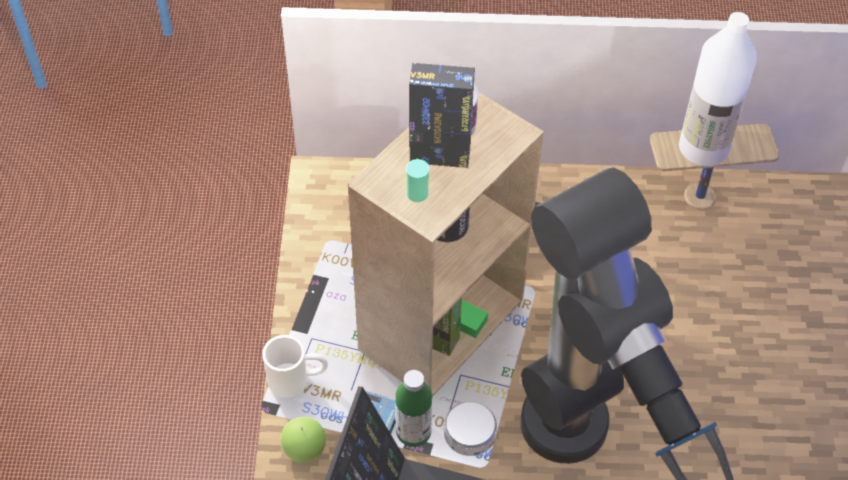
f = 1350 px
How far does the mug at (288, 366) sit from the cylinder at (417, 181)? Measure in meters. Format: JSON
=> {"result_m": 0.54}
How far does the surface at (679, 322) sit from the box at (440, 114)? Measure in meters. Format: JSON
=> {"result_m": 0.71}
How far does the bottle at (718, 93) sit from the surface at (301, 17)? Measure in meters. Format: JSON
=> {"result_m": 0.74}
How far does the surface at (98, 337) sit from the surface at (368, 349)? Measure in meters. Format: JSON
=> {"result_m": 1.18}
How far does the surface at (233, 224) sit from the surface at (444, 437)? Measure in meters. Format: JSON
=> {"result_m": 1.37}
